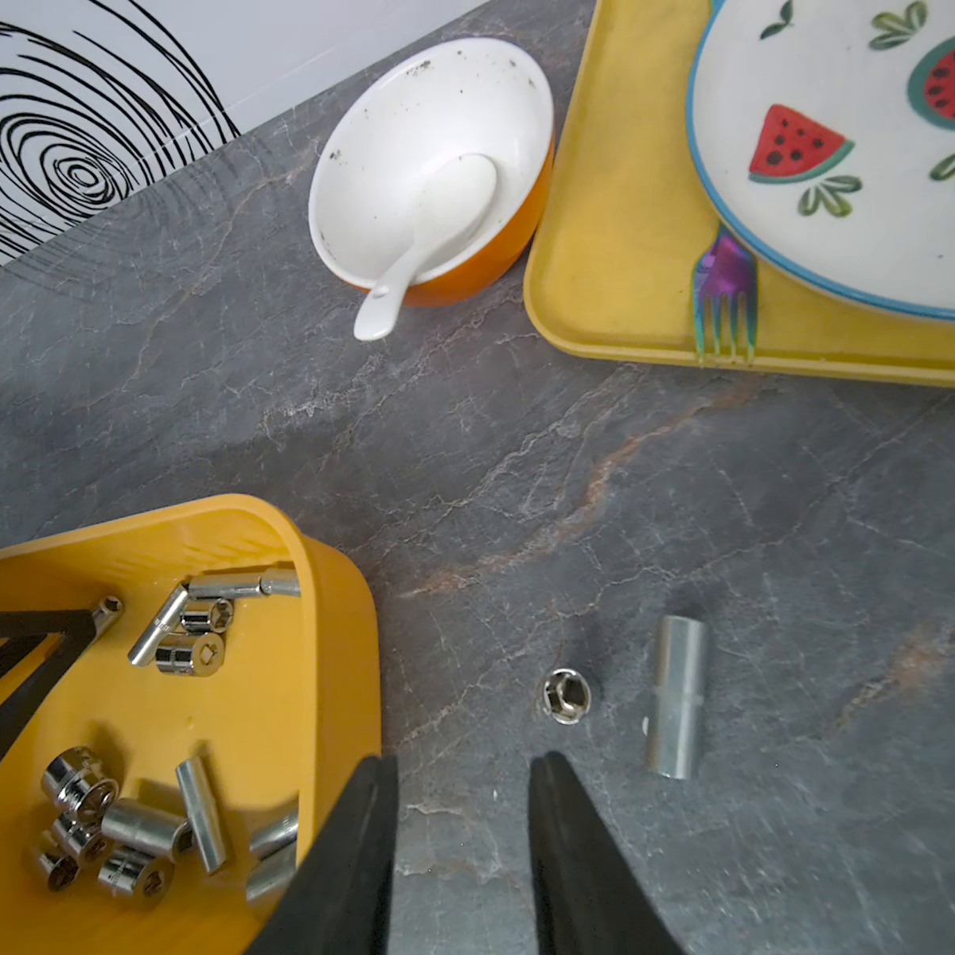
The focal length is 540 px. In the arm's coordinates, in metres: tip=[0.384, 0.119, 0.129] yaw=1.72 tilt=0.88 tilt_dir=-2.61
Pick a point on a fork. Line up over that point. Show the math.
Fork: pixel (727, 267)
Spot straight below the gripper: (595, 728)
Offset right in the image: about 0.068 m
Offset up in the image: about 0.164 m
Image right, in the arm's axes = (cos(yaw), sin(yaw)) = (cos(1.72), sin(1.72)) = (-0.149, 0.989)
Image up, in the arm's axes = (-sin(yaw), cos(yaw)) = (-0.989, -0.149)
Move = offset right * image right + offset up * image up = 0.068 * (-0.149, 0.989) + 0.164 * (-0.989, -0.149) = (-0.172, 0.043) m
Goal = tip + move = (0.384, 0.119) + (-0.172, 0.043) = (0.212, 0.162) m
Distance to move = sqrt((-0.172)^2 + 0.043^2) = 0.177 m
Lined up before moving (within 0.02 m)? 0.177 >= 0.02, so no
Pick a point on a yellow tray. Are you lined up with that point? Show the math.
Yellow tray: pixel (627, 230)
Spot straight below the gripper: (595, 728)
Offset right in the image: about 0.031 m
Offset up in the image: about 0.195 m
Image right, in the arm's axes = (cos(yaw), sin(yaw)) = (cos(1.72), sin(1.72)) = (-0.149, 0.989)
Image up, in the arm's axes = (-sin(yaw), cos(yaw)) = (-0.989, -0.149)
Move = offset right * image right + offset up * image up = 0.031 * (-0.149, 0.989) + 0.195 * (-0.989, -0.149) = (-0.197, 0.002) m
Goal = tip + move = (0.384, 0.119) + (-0.197, 0.002) = (0.187, 0.121) m
Distance to move = sqrt((-0.197)^2 + 0.002^2) = 0.197 m
Lined up (within 0.02 m)? 0.197 >= 0.02, so no
